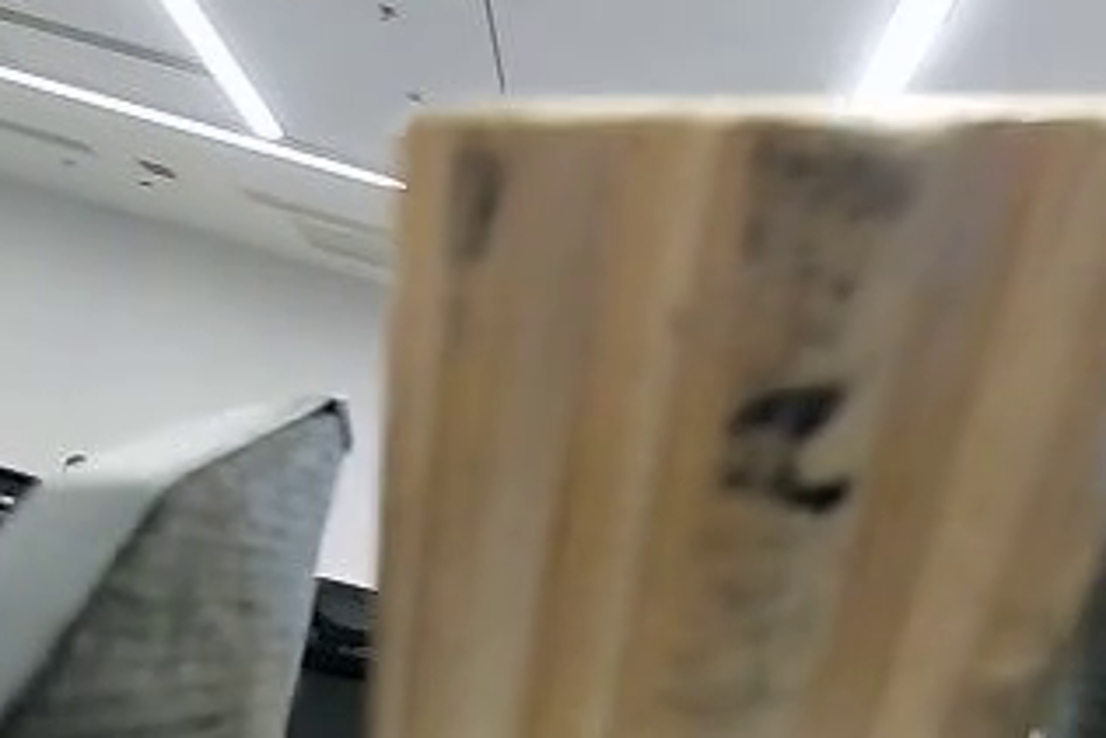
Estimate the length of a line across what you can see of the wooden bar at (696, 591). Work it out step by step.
Real size: about 4.7 cm
Opposite edges: (386, 573), (1071, 613)
Size in the image = sqrt((1071 - 386)^2 + (613 - 573)^2) = 686 px
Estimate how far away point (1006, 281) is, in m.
0.061
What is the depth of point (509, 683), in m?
0.079
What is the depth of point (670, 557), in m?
0.066
